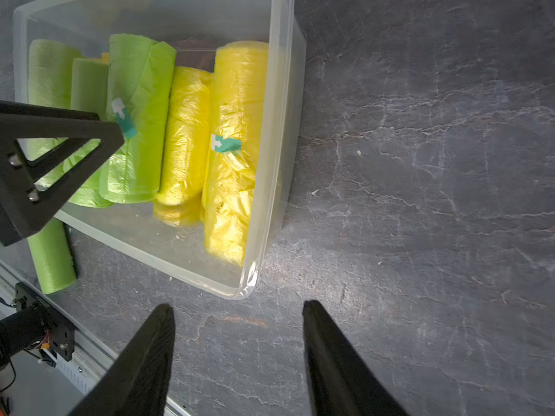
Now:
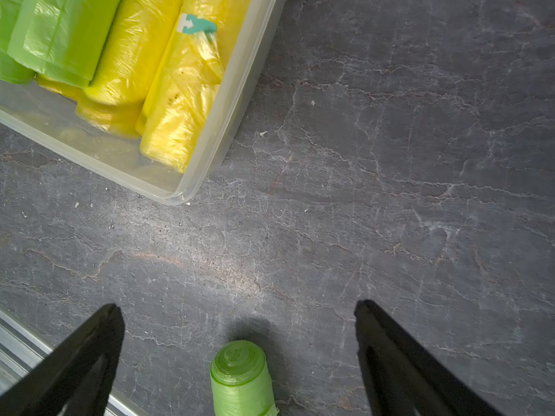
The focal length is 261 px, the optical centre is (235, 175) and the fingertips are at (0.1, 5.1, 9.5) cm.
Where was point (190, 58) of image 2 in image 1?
[226, 171]
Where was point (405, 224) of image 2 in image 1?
[510, 267]
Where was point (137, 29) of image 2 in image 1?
[183, 140]
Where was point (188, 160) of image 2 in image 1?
[243, 256]
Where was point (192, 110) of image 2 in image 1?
[237, 213]
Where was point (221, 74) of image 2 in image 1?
[254, 177]
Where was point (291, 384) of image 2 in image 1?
out of view
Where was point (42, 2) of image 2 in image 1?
[113, 155]
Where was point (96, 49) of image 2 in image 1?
[157, 165]
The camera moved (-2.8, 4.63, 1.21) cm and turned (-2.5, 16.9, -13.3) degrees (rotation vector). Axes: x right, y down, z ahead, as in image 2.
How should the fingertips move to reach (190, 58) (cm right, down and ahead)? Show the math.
Same point in image 1: (226, 171)
Lens distortion: small, but non-square pixels can throw off triangulation
Depth ~ 15.0 cm
Right of the camera ~ -2.6 cm
Down from the camera ~ -6.3 cm
Offset = (right, down, depth) - fingertips = (-2.6, -6.3, 15.0) - (0.1, 5.1, 9.5) = (-2.7, -11.4, 5.5) cm
Between the fingers? no
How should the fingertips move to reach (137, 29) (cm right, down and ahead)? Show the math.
Same point in image 1: (183, 140)
Lens distortion: small, but non-square pixels can throw off triangulation
Depth ~ 19.6 cm
Right of the camera ~ -7.4 cm
Down from the camera ~ -10.2 cm
Offset = (right, down, depth) - fingertips = (-7.4, -10.2, 19.6) - (0.1, 5.1, 9.5) = (-7.5, -15.3, 10.1) cm
Between the fingers? no
